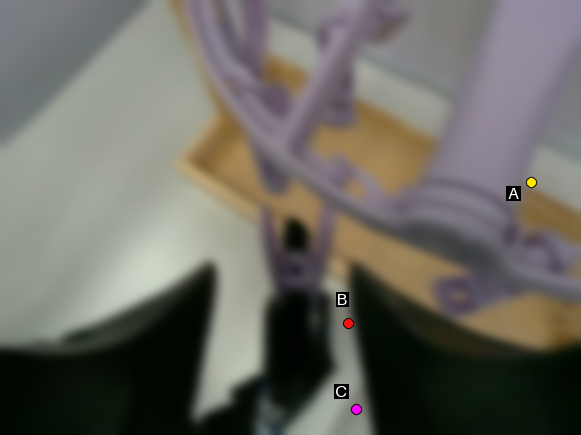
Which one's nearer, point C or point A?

Point C

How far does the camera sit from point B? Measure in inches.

~18.6 in

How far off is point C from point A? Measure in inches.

~16.1 in

